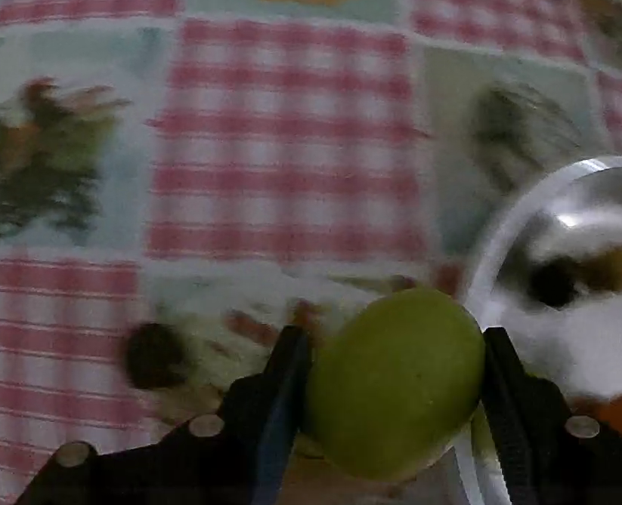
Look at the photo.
I need the depth offset of the spot at x=592, y=317 relative to the spot at x=471, y=466, please. Roughly is fine.
My estimate is 52 millimeters.
What distance separates the spot at x=410, y=82 from the camera? Roughly is fine.
That's 218 millimeters.
Depth to the spot at x=66, y=93, please. Roughly is fine.
About 196 millimeters.
